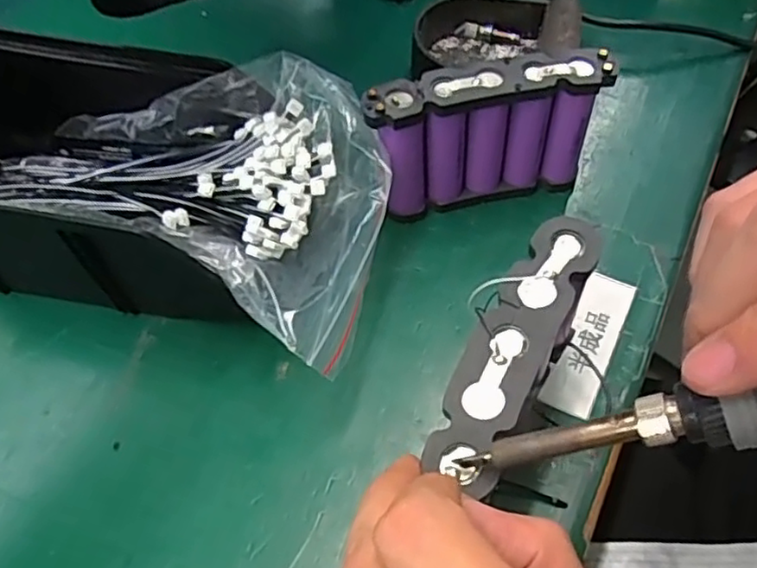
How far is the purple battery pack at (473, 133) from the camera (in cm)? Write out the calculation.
Opposite edges: (365, 121), (618, 69)
True size ≈ 13.2 cm
Size in the image = √((618 − 365)² + (121 − 69)²) = 258 px
Focal length ≈ 660 px
Distance = focal length × true size ÷ size in the image = 660 × 13.2 ÷ 258 = 33.8 cm
